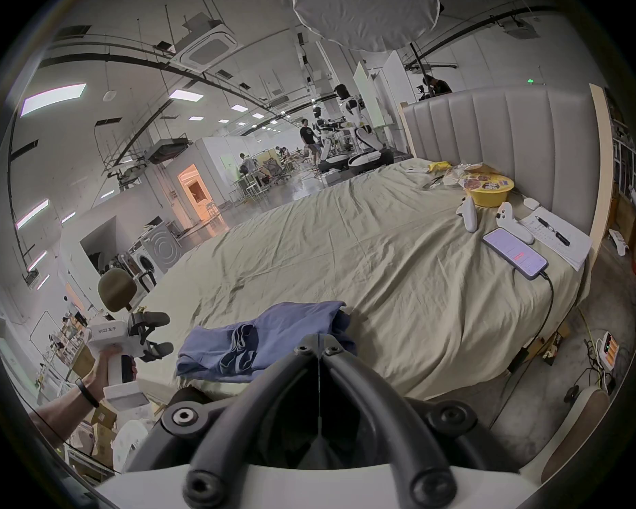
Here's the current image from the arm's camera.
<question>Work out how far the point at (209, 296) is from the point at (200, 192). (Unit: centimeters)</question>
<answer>789.4 cm.</answer>
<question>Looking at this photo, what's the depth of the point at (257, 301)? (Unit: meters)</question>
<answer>0.480 m.</answer>
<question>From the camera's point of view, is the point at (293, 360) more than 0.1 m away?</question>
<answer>No.</answer>
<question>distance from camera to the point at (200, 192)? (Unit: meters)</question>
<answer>6.616 m.</answer>
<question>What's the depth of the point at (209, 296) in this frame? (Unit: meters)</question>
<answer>0.594 m.</answer>
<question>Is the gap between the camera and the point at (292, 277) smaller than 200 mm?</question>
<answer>No.</answer>
